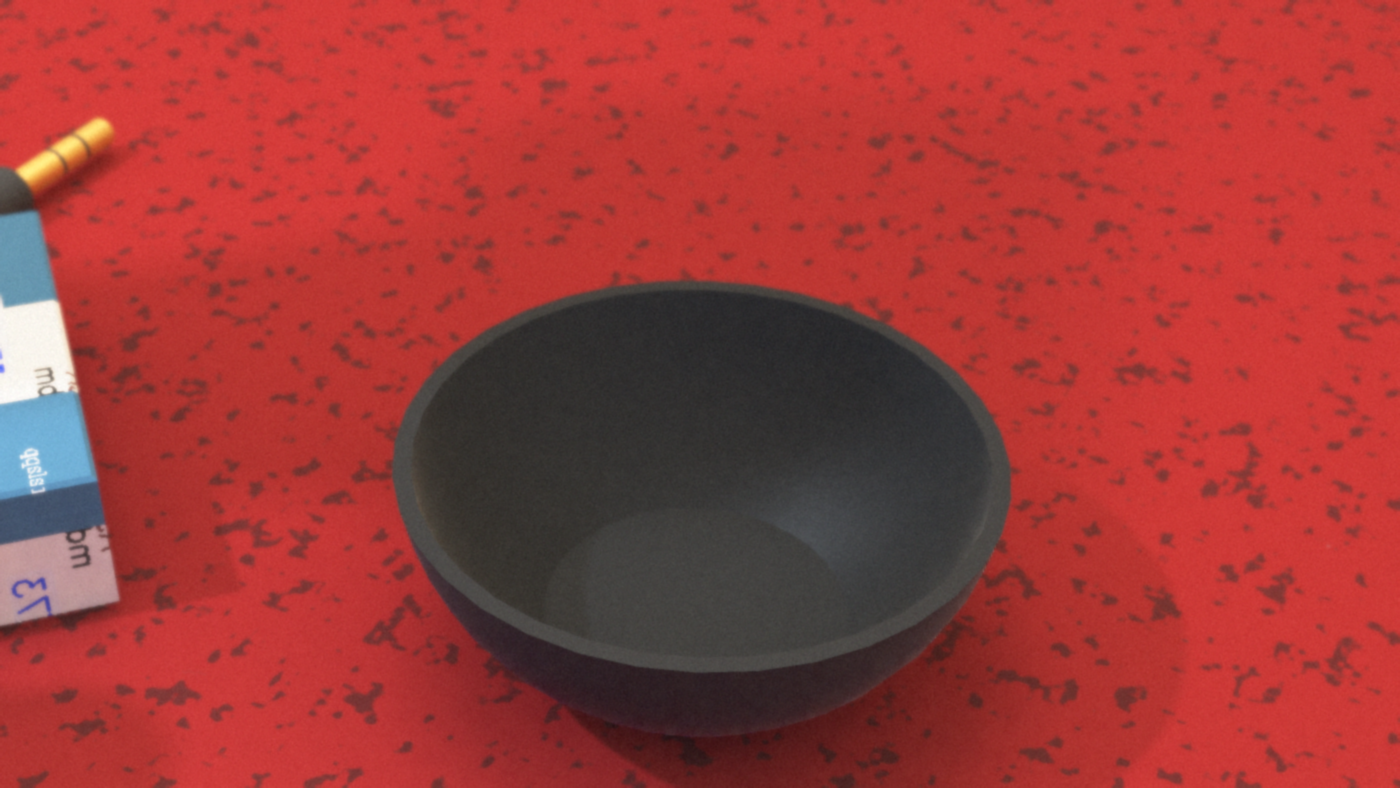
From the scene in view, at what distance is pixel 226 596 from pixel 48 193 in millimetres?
141

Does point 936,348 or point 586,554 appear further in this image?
point 936,348

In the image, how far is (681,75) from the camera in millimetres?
512

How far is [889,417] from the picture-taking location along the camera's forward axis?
1.200 ft

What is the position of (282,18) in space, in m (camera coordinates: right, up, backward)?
(-0.105, 0.095, -0.529)

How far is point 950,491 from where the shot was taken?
0.35 metres

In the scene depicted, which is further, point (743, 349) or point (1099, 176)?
point (1099, 176)

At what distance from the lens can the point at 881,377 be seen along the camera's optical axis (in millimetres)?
366

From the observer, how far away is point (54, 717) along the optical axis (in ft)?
1.10

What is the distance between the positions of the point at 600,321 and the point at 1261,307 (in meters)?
0.15

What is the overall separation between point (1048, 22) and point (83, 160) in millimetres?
243

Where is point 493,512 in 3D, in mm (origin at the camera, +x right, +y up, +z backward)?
(-35, -20, -358)

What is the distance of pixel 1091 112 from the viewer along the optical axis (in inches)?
19.88

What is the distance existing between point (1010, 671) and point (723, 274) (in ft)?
0.41

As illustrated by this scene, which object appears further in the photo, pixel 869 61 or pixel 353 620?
pixel 869 61

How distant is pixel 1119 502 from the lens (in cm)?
38.8

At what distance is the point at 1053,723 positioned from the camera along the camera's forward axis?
34.3 cm
